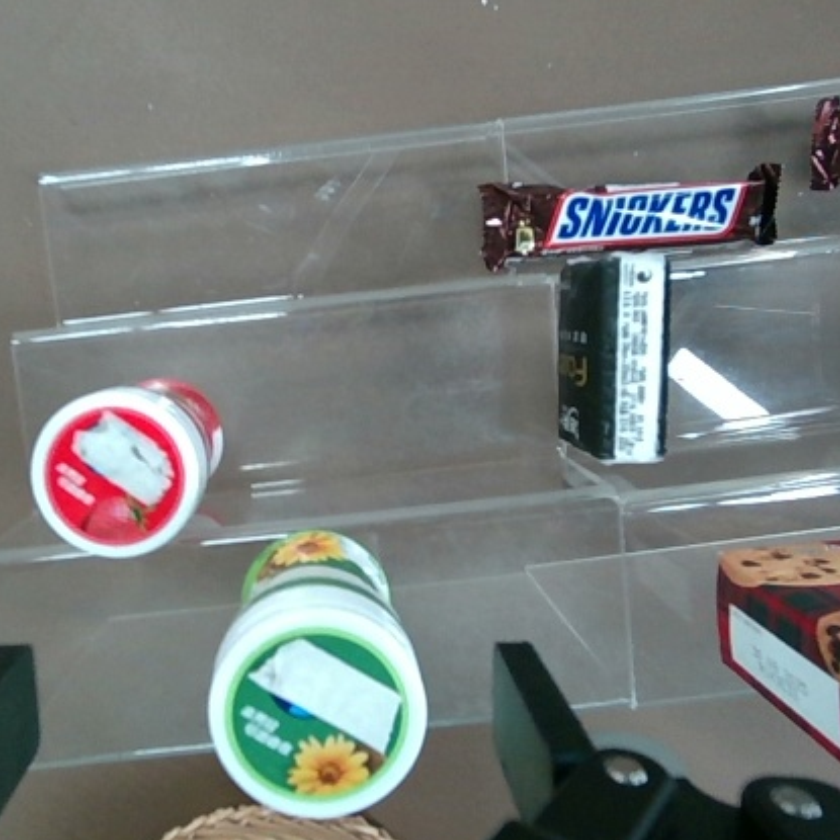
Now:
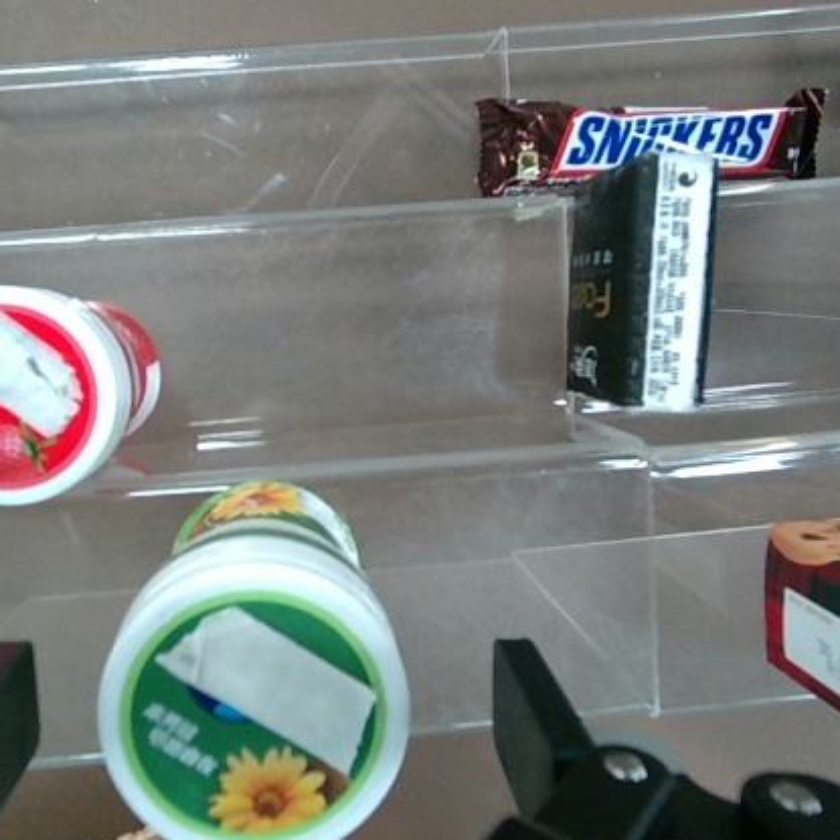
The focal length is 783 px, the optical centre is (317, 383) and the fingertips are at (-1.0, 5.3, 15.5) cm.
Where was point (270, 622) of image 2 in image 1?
[326, 648]
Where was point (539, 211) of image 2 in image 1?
[532, 287]
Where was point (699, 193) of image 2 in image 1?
[653, 287]
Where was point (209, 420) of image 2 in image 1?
[260, 469]
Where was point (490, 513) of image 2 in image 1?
[493, 549]
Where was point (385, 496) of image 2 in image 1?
[408, 538]
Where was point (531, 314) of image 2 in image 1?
[528, 374]
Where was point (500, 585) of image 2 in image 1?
[504, 607]
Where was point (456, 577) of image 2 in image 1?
[467, 601]
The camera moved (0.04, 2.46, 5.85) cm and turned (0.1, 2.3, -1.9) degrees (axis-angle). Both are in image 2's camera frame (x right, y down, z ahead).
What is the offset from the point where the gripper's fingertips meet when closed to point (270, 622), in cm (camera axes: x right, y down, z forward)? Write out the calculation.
Match in image 1: (326, 648)
Lens distortion: small
Without the rotation = (326, 648) rotated by (-0.1, -2.3, 1.9) degrees = (286, 649)
Disparity in y = 649 − 622 = 27 px
Pixels from centre = 649 − 383 = 266 px
Depth = (focal length × move down − pixels from centre × move ahead) ÷ disparity = (783 × 2.46 − 266 × 5.85) ÷ 27 = (1926.18 − 1556.1) ÷ 27 = 370.08 ÷ 27 = 13.7 cm
Right of the camera = (x − centre x) × depth ÷ focal length = (270 − 317) × 13.7 ÷ 783 = -0.8 cm
Down from the camera = (y − centre y) × depth ÷ focal length = (622 − 383) × 13.7 ÷ 783 = 4.2 cm
From the fingertips = (right, down, depth) − fingertips = (-0.8, 4.2, 13.7) − (-1.0, 5.3, 15.5) = (0.2, -1.1, -1.8) cm
Between the fingers? maybe
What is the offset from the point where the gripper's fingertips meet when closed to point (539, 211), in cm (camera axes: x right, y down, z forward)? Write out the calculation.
Match in image 1: (532, 287)
Lens distortion: small
Without the rotation = (532, 287) rotated by (-0.1, -2.3, 1.9) degrees = (502, 296)
Disparity in y = 296 − 211 = 85 px
Pixels from centre = 296 − 383 = -87 px
Depth = (focal length × move down − pixels from centre × move ahead) ÷ disparity = (783 × 2.46 − (-87) × 5.85) ÷ 85 = (1926.18 − (-508.95)) ÷ 85 = 2435.13 ÷ 85 = 28.6 cm
Right of the camera = (x − centre x) × depth ÷ focal length = (539 − 317) × 28.6 ÷ 783 = 8.1 cm
Down from the camera = (y − centre y) × depth ÷ focal length = (211 − 383) × 28.6 ÷ 783 = -6.3 cm
From the fingertips = (right, down, depth) − fingertips = (8.1, -6.3, 28.6) − (-1.0, 5.3, 15.5) = (9.1, -11.6, 13.1) cm
Between the fingers? no
